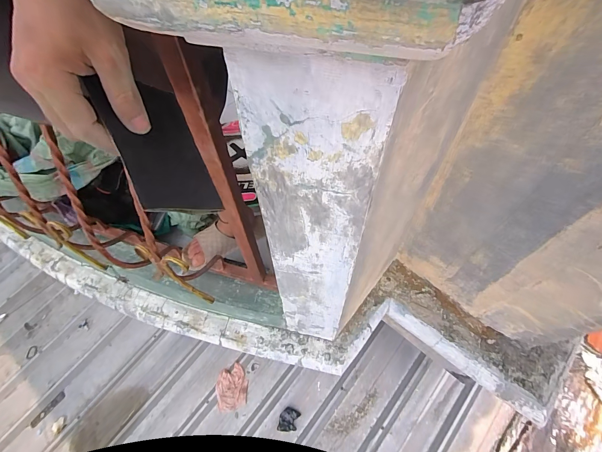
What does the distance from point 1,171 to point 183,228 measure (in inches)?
17.93

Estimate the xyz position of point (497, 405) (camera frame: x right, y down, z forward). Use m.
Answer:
(1.053, 0.961, 1.650)

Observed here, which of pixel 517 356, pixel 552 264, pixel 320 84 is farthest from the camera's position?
pixel 517 356

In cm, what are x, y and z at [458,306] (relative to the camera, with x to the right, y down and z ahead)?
(50.3, 25.6, 98.2)

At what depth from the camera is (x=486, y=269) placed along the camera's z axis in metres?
0.79

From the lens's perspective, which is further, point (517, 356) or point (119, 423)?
point (119, 423)

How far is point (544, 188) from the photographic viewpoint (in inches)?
21.49

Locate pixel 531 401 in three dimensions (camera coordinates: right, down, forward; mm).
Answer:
(665, 506, 890)

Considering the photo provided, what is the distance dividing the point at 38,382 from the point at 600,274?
275.7 cm

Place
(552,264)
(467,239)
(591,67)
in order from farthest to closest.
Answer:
(467,239), (552,264), (591,67)

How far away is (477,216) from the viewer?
69.0 cm

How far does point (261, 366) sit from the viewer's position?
1.80 m

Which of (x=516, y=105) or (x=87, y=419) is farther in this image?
(x=87, y=419)

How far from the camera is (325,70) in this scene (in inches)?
8.97

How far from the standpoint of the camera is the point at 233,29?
0.581 feet

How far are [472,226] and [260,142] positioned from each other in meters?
0.61

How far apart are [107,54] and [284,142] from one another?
0.15 metres

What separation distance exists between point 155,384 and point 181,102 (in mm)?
1952

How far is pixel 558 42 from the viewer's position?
405 mm

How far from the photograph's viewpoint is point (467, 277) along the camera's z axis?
0.85 metres

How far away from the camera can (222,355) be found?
183.6 cm

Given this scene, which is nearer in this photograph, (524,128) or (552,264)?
(524,128)

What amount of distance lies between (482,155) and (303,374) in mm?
1571
